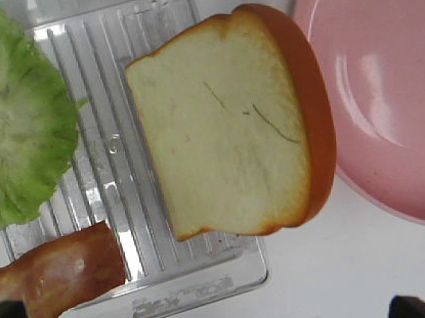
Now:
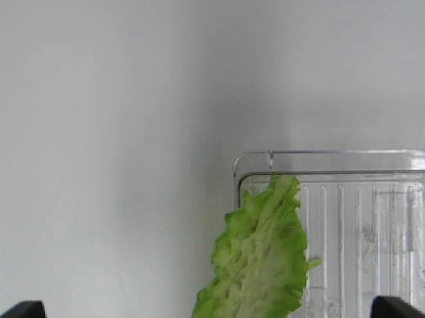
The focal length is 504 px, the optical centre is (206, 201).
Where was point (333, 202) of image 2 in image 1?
[83, 39]
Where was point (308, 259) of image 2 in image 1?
[76, 102]
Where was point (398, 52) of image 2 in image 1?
out of view
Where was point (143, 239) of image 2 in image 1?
out of view
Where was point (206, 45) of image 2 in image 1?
out of view
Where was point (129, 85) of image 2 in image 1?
out of view
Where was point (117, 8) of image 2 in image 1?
out of view
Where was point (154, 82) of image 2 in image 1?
out of view
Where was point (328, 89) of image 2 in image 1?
out of view
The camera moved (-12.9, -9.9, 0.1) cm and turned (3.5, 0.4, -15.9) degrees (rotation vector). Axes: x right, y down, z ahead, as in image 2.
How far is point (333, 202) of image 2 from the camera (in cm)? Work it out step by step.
Match in image 1: (83, 39)
Lens distortion: small
Without the rotation = (83, 39) rotated by (-3.5, -0.4, 15.9) degrees = (126, 45)
Shift in x = 126 - 333 = -207 px
Pixels from centre = 126 - 206 = -80 px
Depth = (focal length * move right - pixels from centre * move ahead) / shift = (504 * (-12.9) - (-80) * 0.1) / (-207) = (-6501.6 - (-8)) / (-207) = -6493.6 / (-207) = 31.4 cm
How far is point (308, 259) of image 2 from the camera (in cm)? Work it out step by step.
Match in image 1: (76, 102)
Lens distortion: small
Without the rotation = (76, 102) rotated by (-3.5, -0.4, 15.9) degrees = (101, 101)
Shift in x = 101 - 308 = -207 px
Pixels from centre = 101 - 206 = -105 px
Depth = (focal length * move right - pixels from centre * move ahead) / shift = (504 * (-12.9) - (-105) * 0.1) / (-207) = (-6501.6 - (-10.5)) / (-207) = -6491.1 / (-207) = 31.4 cm
